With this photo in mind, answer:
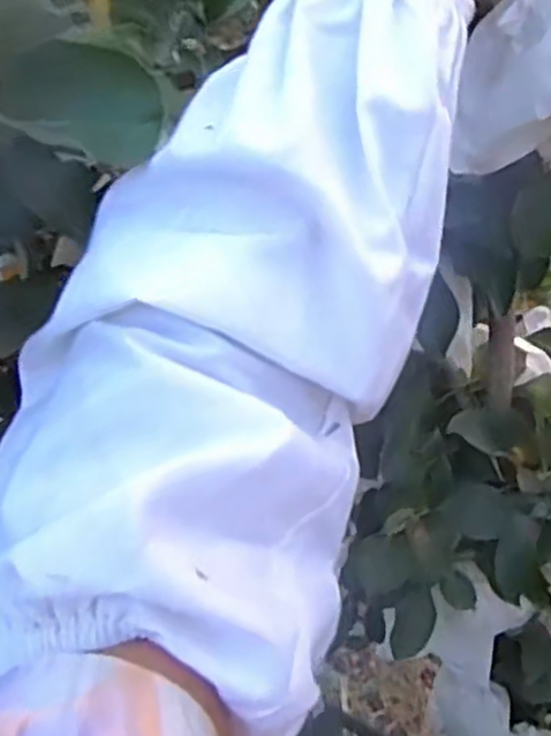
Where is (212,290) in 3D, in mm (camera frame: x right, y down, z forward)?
(-19, -23, 233)

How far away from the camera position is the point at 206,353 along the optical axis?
235mm

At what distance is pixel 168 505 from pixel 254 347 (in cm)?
6.4

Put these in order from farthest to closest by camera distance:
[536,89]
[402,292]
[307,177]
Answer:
[536,89]
[402,292]
[307,177]

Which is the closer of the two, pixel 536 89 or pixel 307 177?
pixel 307 177

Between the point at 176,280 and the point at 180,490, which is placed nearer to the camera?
the point at 180,490

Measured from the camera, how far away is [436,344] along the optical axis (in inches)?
20.02

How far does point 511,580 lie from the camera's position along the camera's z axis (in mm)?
578

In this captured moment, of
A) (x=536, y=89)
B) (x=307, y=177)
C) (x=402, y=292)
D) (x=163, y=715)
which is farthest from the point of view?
(x=536, y=89)

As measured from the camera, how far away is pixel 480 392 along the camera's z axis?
665 millimetres

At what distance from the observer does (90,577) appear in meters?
0.194

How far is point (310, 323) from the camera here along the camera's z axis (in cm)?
24.4

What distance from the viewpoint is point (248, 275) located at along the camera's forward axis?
234 millimetres

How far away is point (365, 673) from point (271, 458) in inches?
49.85

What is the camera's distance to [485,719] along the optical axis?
2.705 feet

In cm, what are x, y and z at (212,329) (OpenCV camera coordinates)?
(-1.9, -1.2, 23.5)

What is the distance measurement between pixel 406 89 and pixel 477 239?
10.42 inches

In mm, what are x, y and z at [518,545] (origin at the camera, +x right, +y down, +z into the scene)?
(182, 132, 582)

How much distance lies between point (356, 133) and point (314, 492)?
113mm

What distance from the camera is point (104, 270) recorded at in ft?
0.784

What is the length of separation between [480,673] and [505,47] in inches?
23.84

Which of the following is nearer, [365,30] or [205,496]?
[205,496]

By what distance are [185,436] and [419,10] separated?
14.9 centimetres
